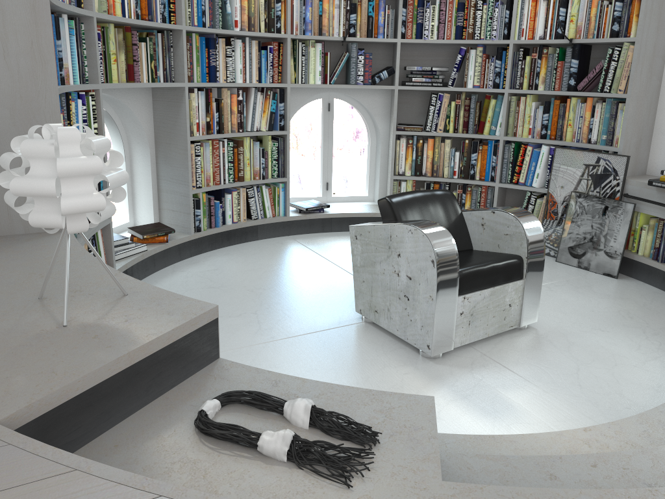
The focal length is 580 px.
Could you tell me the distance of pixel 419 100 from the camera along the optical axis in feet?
17.1

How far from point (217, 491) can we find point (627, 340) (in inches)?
106

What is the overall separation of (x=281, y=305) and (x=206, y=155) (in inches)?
57.8

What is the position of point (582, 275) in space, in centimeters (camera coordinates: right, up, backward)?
(181, -32, -418)

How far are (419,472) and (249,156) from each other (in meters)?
3.66

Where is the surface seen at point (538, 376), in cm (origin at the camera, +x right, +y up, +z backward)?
(98, -69, -275)

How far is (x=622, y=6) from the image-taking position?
4.04m

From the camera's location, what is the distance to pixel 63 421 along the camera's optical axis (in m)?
1.28

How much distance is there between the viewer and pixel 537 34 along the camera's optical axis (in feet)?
14.7

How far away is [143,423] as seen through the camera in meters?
1.43

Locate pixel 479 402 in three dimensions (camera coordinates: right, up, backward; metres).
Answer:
(0.64, -0.74, -2.52)

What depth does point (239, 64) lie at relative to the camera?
4455mm

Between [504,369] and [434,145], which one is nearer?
[504,369]

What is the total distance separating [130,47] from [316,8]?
1643 mm

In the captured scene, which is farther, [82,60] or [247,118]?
[247,118]

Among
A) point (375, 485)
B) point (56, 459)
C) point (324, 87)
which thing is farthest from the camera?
point (324, 87)

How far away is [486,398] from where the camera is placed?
2.55 m

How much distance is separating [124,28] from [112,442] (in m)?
2.95

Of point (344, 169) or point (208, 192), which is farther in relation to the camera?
point (344, 169)

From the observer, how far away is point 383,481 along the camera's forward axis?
1.25 metres

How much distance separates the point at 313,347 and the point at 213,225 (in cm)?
187

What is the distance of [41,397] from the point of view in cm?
122

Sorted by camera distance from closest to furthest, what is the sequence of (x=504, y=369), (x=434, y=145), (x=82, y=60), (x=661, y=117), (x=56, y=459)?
1. (x=56, y=459)
2. (x=504, y=369)
3. (x=82, y=60)
4. (x=661, y=117)
5. (x=434, y=145)
